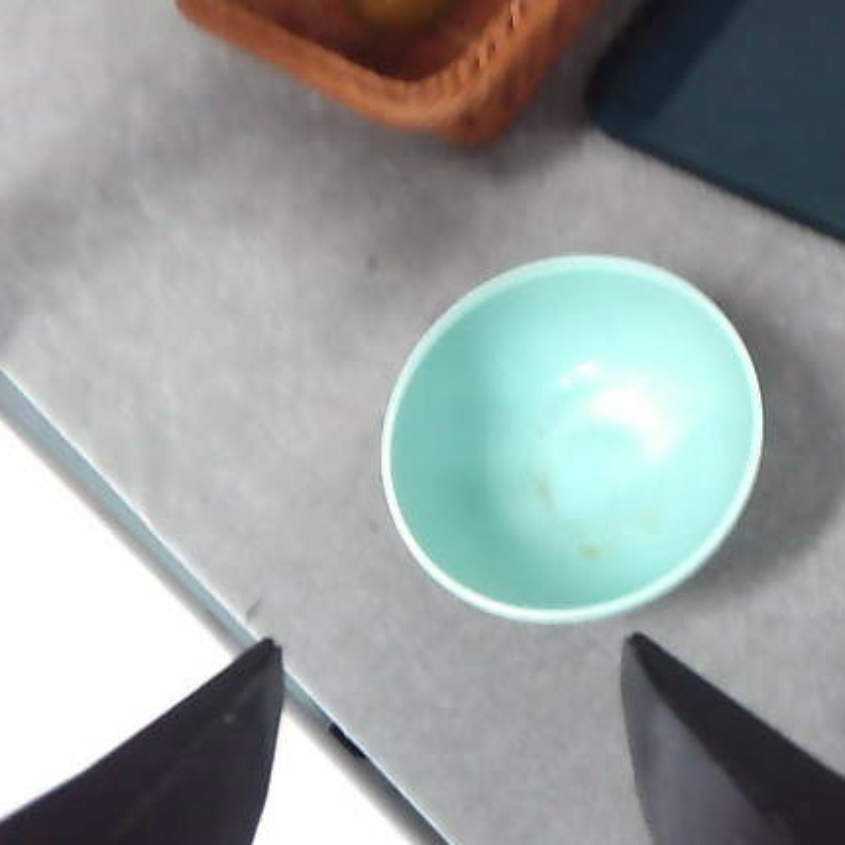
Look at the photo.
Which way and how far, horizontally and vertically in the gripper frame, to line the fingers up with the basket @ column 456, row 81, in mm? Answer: 3 millimetres to the right; 81 millimetres up.
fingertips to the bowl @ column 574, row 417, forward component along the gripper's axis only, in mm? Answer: About 213 millimetres.
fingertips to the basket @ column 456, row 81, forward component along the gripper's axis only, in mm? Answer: About 250 millimetres.
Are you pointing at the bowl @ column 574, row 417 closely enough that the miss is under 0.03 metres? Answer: no
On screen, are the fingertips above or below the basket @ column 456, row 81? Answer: Below.
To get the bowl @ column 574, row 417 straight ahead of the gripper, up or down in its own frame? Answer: Down.
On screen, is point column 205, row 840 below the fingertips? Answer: Yes.
